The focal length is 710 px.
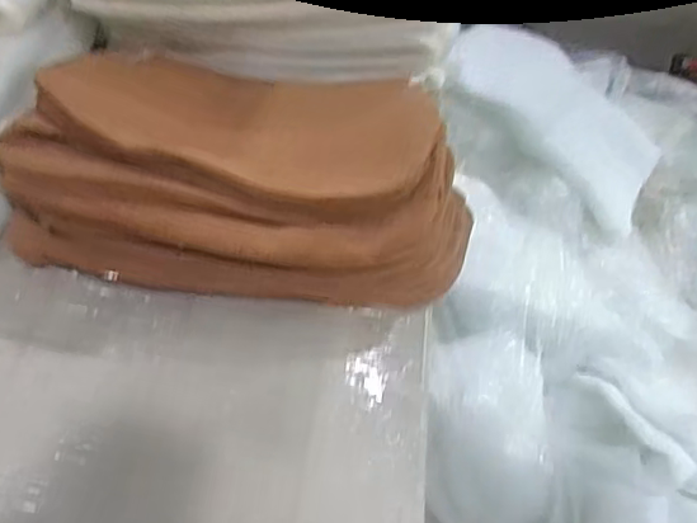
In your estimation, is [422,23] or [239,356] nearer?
[239,356]

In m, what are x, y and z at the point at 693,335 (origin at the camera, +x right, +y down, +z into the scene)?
(0.599, 0.129, 1.242)

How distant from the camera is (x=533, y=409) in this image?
998mm

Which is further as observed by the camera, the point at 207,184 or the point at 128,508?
the point at 207,184

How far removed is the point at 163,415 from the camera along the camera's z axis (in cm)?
68.0

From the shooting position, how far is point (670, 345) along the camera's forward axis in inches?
46.63

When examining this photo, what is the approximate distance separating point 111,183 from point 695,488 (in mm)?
911

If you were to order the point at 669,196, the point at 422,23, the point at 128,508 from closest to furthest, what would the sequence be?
the point at 128,508 → the point at 422,23 → the point at 669,196

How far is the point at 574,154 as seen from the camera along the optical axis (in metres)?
1.350

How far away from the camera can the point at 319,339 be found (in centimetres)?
70.7

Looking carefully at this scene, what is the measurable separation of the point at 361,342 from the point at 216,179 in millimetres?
219

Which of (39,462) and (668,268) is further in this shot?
(668,268)

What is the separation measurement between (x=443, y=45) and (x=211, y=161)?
34.7cm

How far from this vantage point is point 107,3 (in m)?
0.856

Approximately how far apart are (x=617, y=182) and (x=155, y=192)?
3.253 feet

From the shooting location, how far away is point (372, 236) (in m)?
0.697

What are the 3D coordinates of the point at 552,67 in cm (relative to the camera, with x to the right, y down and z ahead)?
(39.9, -37.8, 139.1)

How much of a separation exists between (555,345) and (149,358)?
2.046 feet

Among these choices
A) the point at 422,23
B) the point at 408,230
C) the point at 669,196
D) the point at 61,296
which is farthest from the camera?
the point at 669,196

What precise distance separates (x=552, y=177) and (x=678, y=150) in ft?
1.465

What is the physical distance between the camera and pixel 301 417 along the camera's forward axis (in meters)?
0.658

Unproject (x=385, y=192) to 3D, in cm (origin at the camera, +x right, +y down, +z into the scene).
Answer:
(3.6, -6.8, 69.3)

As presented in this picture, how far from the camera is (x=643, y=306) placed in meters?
1.210
